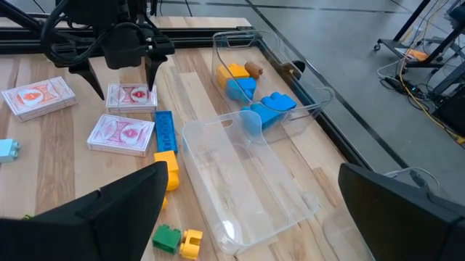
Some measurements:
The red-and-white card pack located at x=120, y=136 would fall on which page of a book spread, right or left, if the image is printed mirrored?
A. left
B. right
B
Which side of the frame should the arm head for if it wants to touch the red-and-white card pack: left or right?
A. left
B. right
A
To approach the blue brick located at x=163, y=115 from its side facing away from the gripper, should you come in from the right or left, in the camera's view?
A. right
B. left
B
